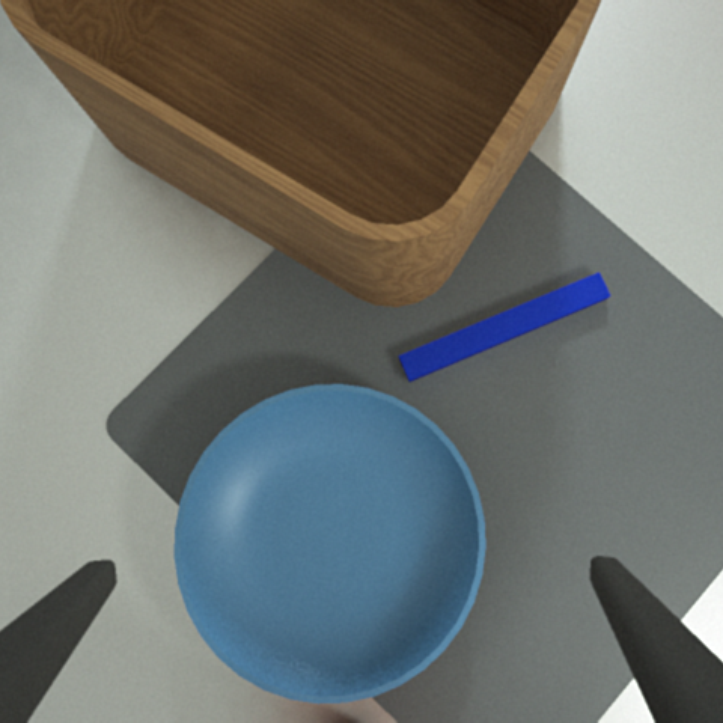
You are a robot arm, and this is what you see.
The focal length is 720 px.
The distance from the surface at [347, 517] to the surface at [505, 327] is 4.9 in.
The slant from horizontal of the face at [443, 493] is 40°.
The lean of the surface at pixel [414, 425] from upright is 39°.
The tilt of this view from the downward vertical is 10°.
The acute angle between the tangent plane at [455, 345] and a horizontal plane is 0°.
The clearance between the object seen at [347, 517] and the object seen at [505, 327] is 0.9 in.
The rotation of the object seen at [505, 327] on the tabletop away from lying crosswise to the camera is 23°.
